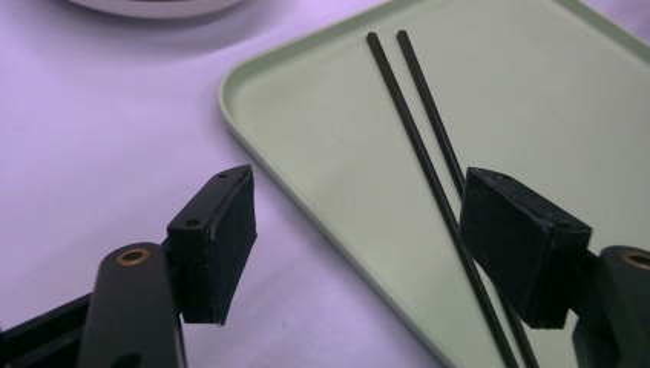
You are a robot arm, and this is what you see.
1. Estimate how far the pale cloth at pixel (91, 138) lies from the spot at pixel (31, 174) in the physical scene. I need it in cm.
2.9 cm
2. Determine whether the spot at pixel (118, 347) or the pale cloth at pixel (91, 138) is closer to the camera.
the spot at pixel (118, 347)
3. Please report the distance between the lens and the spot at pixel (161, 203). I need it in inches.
6.2 in
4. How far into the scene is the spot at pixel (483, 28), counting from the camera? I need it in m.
0.290 m
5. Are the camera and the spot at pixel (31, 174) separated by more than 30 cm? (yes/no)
no
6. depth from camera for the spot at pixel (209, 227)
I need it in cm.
7.1 cm
